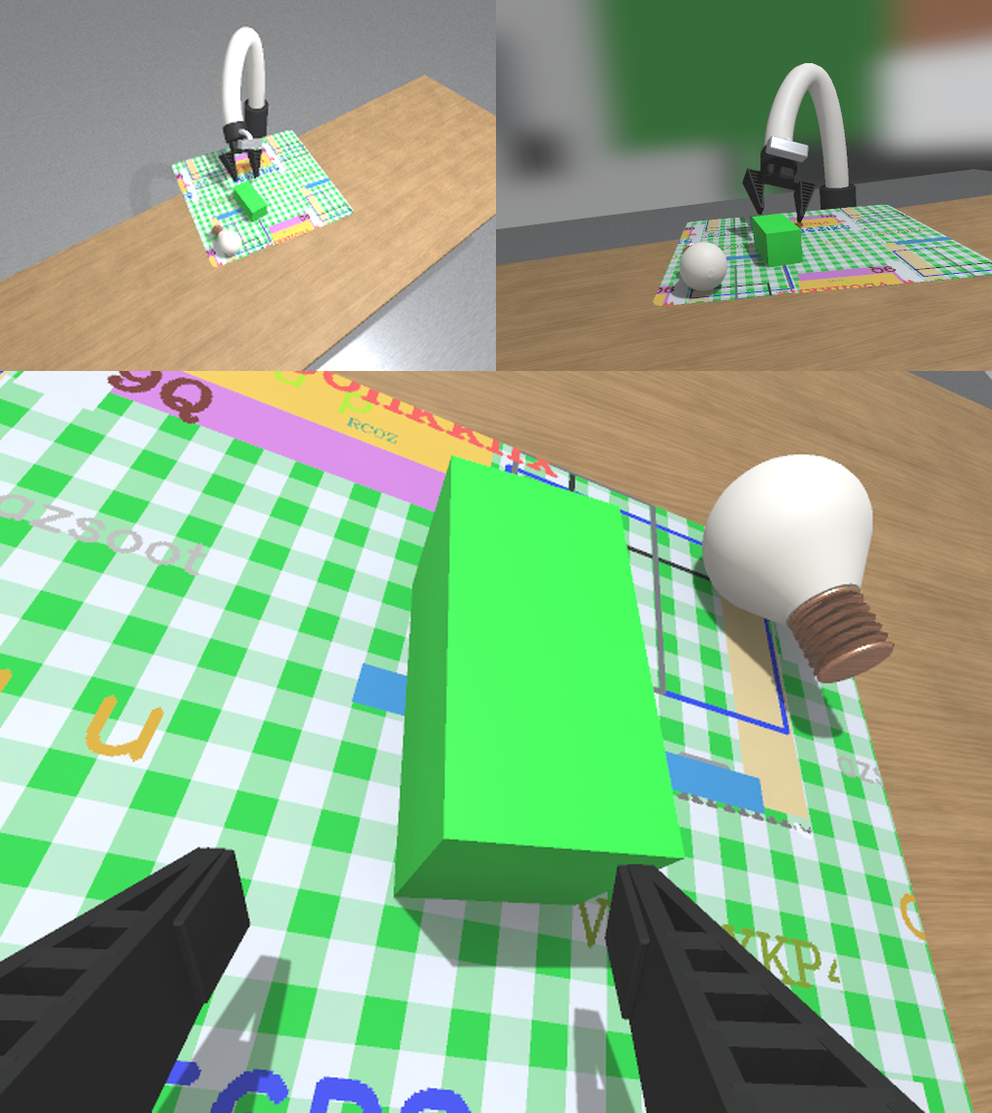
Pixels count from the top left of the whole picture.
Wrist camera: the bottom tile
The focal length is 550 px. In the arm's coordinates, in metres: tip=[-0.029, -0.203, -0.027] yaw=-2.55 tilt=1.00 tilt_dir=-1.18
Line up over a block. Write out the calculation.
Block: at (527, 702)
Where the gripper would land if lowered straight down: (386, 932)
Offset right in the picture ≈ 0.016 m
Offset up in the picture ≈ 0.040 m
Picture right, in the arm's axes = (cos(yaw), sin(yaw)) = (cos(-2.55), sin(-2.55)) = (-0.830, -0.558)
Picture up, in the arm's axes = (-sin(yaw), cos(yaw)) = (0.558, -0.830)
Move = offset right × picture right + offset up × picture up = 0.016 × (-0.830, -0.558) + 0.040 × (0.558, -0.830) = (0.009, -0.042) m
Target = tip + move = (-0.029, -0.203) + (0.009, -0.042) = (-0.020, -0.245) m
Length of the move = √(0.009² + (-0.042)²) = 0.043 m
Lined up before the move (within 0.02 m)? 0.043 ≥ 0.02, so no
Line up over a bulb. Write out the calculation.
Bulb: at (800, 559)
Where the gripper would land if lowered straight down: (386, 932)
Offset right in the picture ≈ 0.122 m
Offset up in the picture ≈ 0.131 m
Picture right, in the arm's axes = (cos(yaw), sin(yaw)) = (cos(-2.55), sin(-2.55)) = (-0.830, -0.558)
Picture up, in the arm's axes = (-sin(yaw), cos(yaw)) = (0.558, -0.830)
Move = offset right × picture right + offset up × picture up = 0.122 × (-0.830, -0.558) + 0.131 × (0.558, -0.830) = (-0.028, -0.177) m
Target = tip + move = (-0.029, -0.203) + (-0.028, -0.177) = (-0.057, -0.380) m
Length of the move = √((-0.028)² + (-0.177)²) = 0.179 m
Lined up before the move (within 0.02 m)? 0.179 ≥ 0.02, so no
